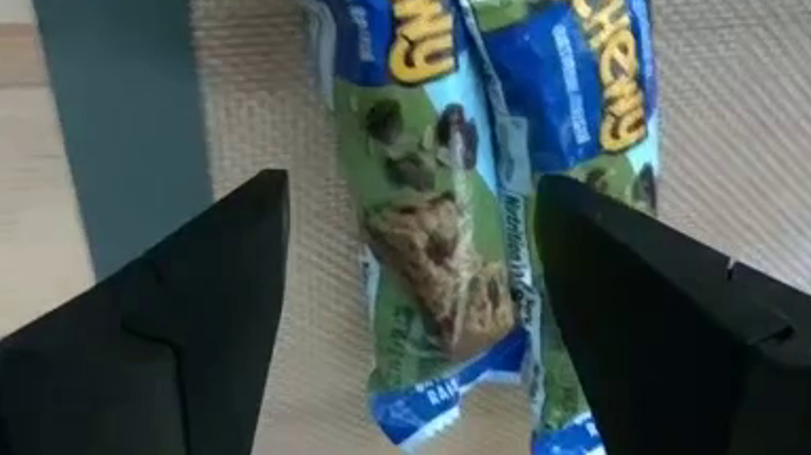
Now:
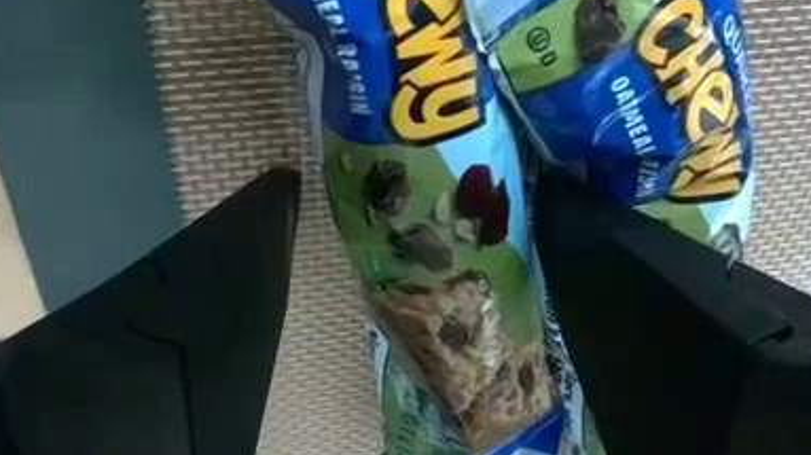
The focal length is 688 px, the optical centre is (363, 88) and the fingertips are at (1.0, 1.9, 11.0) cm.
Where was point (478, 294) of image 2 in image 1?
[455, 212]
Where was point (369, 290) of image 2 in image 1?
[366, 216]
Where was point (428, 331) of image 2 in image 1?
[416, 246]
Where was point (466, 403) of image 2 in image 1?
[446, 310]
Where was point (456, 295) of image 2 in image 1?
[438, 213]
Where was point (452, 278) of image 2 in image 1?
[434, 197]
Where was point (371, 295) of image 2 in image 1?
[368, 220]
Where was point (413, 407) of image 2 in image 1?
[402, 323]
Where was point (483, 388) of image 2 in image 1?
[459, 296]
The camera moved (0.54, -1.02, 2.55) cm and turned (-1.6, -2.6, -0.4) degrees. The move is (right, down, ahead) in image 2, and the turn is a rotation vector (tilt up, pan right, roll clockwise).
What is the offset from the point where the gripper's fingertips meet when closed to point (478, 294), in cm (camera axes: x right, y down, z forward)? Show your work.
Match in image 1: (455, 212)
Lens distortion: small
With the camera's turn undone = (455, 212) rotated by (1.6, 2.6, 0.4) degrees = (486, 194)
Parallax in y = 194 - 294 = -100 px
Pixels from centre = 194 - 88 = 106 px
Depth = (focal length * move down - pixels from centre * move ahead) / parallax = (688 * (-1.02) - 106 * 2.55) / (-100) = (-701.76 - 270.3) / (-100) = -972.06 / (-100) = 9.7 cm
Right of the camera = (x - centre x) * depth / focal length = (478 - 363) * 9.7 / 688 = 1.6 cm
Down from the camera = (y - centre y) * depth / focal length = (294 - 88) * 9.7 / 688 = 2.9 cm
From the fingertips = (right, down, depth) - fingertips = (1.6, 2.9, 9.7) - (1.0, 1.9, 11.0) = (0.6, 1.0, -1.3) cm
Between the fingers? yes
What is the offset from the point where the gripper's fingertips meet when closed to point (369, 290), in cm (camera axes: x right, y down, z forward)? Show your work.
Match in image 1: (366, 216)
Lens distortion: small
With the camera's turn undone = (366, 216) rotated by (1.6, 2.6, 0.4) degrees = (396, 196)
Parallax in y = 196 - 290 = -94 px
Pixels from centre = 196 - 88 = 108 px
Depth = (focal length * move down - pixels from centre * move ahead) / parallax = (688 * (-1.02) - 108 * 2.55) / (-94) = (-701.76 - 275.4) / (-94) = -977.16 / (-94) = 10.4 cm
Right of the camera = (x - centre x) * depth / focal length = (369 - 363) * 10.4 / 688 = 0.1 cm
Down from the camera = (y - centre y) * depth / focal length = (290 - 88) * 10.4 / 688 = 3.1 cm
From the fingertips = (right, down, depth) - fingertips = (0.1, 3.1, 10.4) - (1.0, 1.9, 11.0) = (-0.9, 1.2, -0.6) cm
Between the fingers? yes
